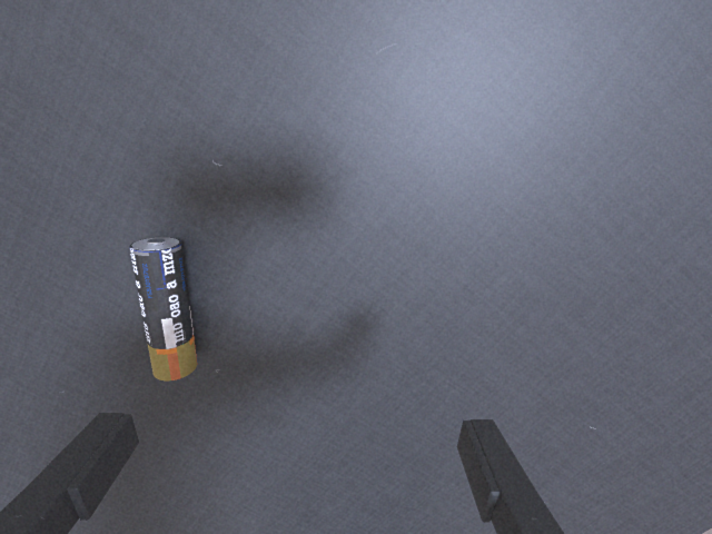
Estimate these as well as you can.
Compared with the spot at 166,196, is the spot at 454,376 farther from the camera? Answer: Yes
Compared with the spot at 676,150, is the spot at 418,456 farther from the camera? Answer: Yes
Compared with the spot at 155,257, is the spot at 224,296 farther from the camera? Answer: Yes
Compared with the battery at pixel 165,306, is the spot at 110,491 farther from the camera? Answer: Yes
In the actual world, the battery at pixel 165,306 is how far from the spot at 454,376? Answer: ~15.7 centimetres
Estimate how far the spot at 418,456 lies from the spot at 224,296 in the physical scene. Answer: ~15.9 centimetres
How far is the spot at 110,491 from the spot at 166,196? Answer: ~21.5 centimetres
